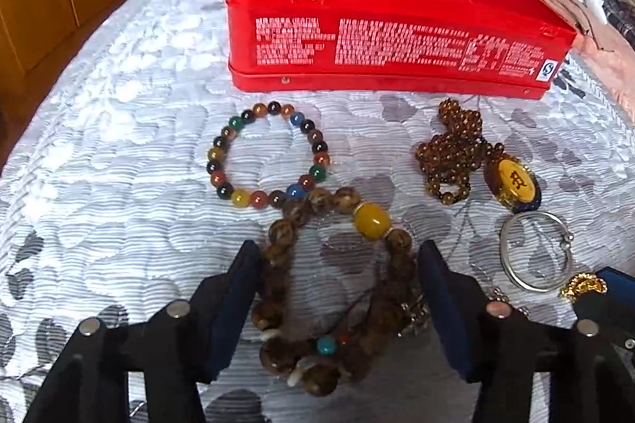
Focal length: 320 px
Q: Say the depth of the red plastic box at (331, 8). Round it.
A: 15 centimetres
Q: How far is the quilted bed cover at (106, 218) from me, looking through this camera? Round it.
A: 12 centimetres
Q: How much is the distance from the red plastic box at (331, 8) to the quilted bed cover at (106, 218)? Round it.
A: 15 centimetres
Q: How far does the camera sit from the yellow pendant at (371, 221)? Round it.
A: 13 centimetres
